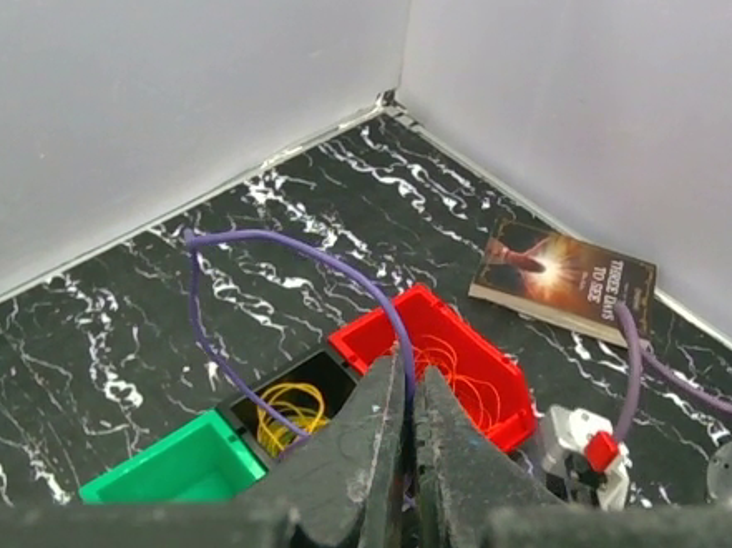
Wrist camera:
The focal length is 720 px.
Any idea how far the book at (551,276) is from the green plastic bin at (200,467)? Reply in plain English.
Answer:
Roughly 45.4cm.
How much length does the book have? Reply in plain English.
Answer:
About 20.5cm.
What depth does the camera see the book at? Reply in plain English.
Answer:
Approximately 86.1cm.
